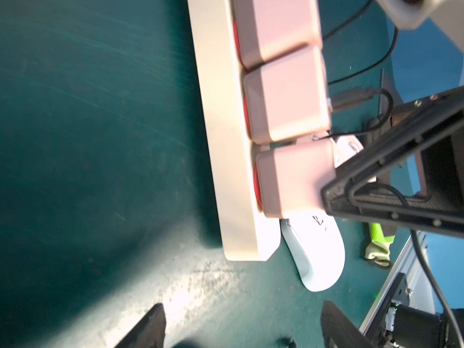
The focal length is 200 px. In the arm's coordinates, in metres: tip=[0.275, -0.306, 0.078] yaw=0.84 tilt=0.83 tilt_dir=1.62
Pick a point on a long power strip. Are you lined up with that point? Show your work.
Long power strip: pixel (249, 232)
Going straight down, the gripper lands at: (187, 270)
Gap right in the picture: about 0.025 m
Gap up in the picture: about 0.026 m
Picture right, in the arm's axes = (cos(yaw), sin(yaw)) = (cos(0.84), sin(0.84)) = (0.667, 0.745)
Picture up, in the arm's axes = (-sin(yaw), cos(yaw)) = (-0.745, 0.667)
Move = gap right * picture right + gap up * picture up = 0.025 * (0.667, 0.745) + 0.026 * (-0.745, 0.667) = (-0.003, 0.036) m
Target = tip + move = (0.275, -0.306) + (-0.003, 0.036) = (0.272, -0.270) m
Distance to move = sqrt((-0.003)^2 + 0.036^2) = 0.036 m
Lined up (within 0.02 m)? 0.036 >= 0.02, so no
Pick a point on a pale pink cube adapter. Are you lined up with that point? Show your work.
Pale pink cube adapter: pixel (278, 17)
Going straight down, the gripper lands at: (187, 270)
Gap right in the picture: about 0.013 m
Gap up in the picture: about 0.131 m
Picture right, in the arm's axes = (cos(yaw), sin(yaw)) = (cos(0.84), sin(0.84)) = (0.667, 0.745)
Picture up, in the arm's axes = (-sin(yaw), cos(yaw)) = (-0.745, 0.667)
Move = gap right * picture right + gap up * picture up = 0.013 * (0.667, 0.745) + 0.131 * (-0.745, 0.667) = (-0.089, 0.097) m
Target = tip + move = (0.275, -0.306) + (-0.089, 0.097) = (0.186, -0.209) m
Distance to move = sqrt((-0.089)^2 + 0.097^2) = 0.132 m
Lined up (within 0.02 m)? 0.132 >= 0.02, so no
